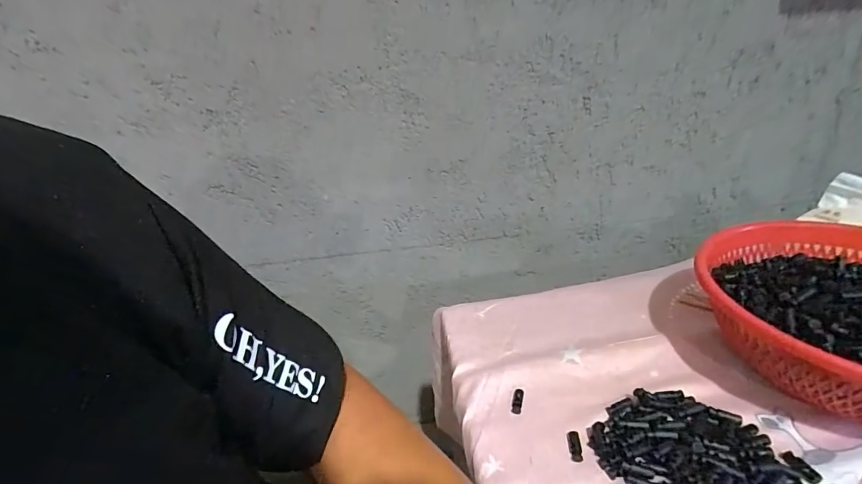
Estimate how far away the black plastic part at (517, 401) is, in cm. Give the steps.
Endpoints: (519, 388), (515, 414)
Actual size ≈ 2.6 cm
Size in pixels = sqrt((519 - 515)^2 + (414 - 388)^2) = 26 px
Focal length ≈ 420 px
Depth = focal length * actual size / size in pixels = 420 * 2.6 / 26 = 42.0 cm
